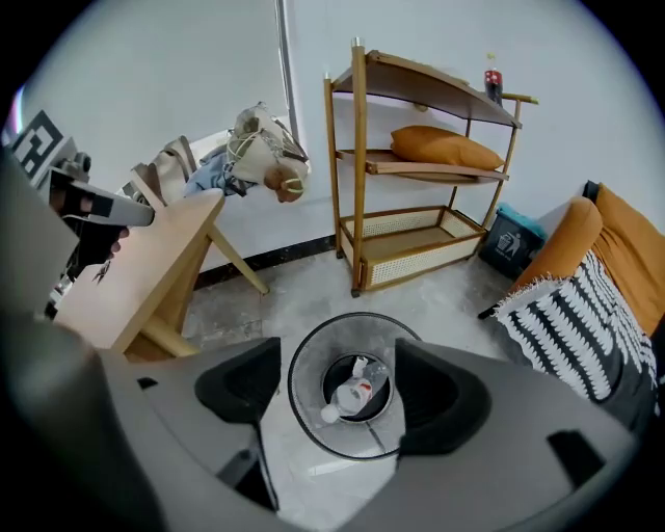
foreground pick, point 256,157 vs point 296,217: Point 256,157
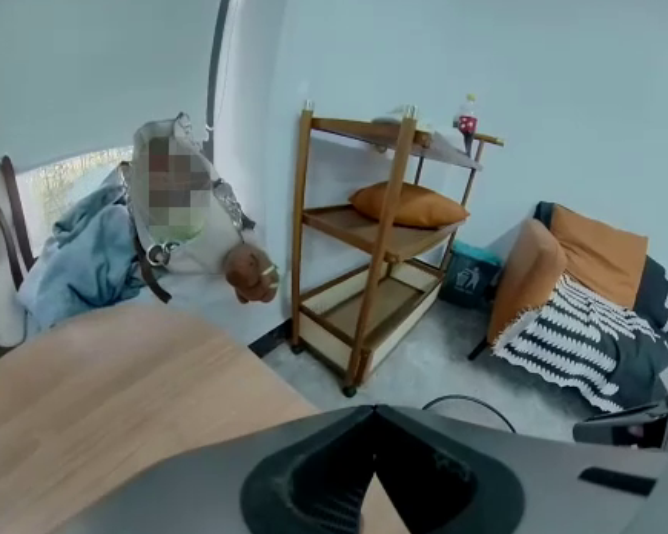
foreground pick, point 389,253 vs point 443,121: Point 389,253
